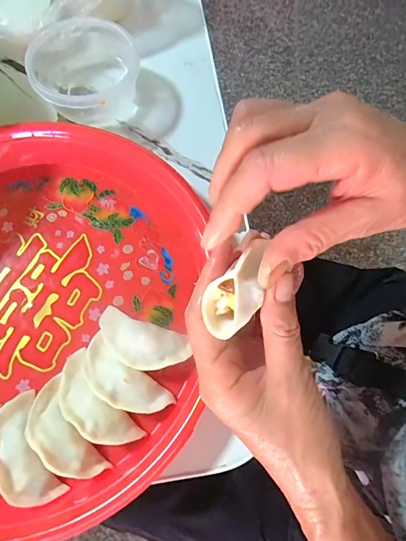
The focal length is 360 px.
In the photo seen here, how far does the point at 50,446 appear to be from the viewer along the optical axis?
0.248 meters

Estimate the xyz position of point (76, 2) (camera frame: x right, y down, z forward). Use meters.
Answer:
(-0.122, -0.259, 0.349)

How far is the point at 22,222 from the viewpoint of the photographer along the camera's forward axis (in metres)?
0.323

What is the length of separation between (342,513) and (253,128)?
201 millimetres

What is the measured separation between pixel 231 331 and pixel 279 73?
121.0 cm

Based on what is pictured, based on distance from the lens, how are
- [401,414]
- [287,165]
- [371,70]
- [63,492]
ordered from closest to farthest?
[287,165], [63,492], [401,414], [371,70]

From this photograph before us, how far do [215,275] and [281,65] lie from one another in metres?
1.211

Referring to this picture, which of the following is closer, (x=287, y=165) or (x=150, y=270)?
(x=287, y=165)

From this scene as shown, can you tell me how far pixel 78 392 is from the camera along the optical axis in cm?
26.4

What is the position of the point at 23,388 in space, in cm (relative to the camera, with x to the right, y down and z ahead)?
(-13.9, 9.1, 28.0)

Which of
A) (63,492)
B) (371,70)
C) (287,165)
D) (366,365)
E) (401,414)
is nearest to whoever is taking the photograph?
(287,165)

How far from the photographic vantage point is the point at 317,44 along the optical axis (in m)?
1.176

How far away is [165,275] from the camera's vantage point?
0.313m

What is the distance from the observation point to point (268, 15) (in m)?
1.209

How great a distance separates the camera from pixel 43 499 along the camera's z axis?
24.8 centimetres

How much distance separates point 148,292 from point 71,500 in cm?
15.7

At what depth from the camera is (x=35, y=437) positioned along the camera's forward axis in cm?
24.7

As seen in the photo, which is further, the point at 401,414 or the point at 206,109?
the point at 206,109

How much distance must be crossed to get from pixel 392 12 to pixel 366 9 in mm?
82

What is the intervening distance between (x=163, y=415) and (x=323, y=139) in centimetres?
22.9

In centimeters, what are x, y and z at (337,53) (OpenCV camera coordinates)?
(43.6, -70.4, 117.2)

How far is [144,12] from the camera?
38.9 cm

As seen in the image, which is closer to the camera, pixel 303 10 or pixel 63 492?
pixel 63 492
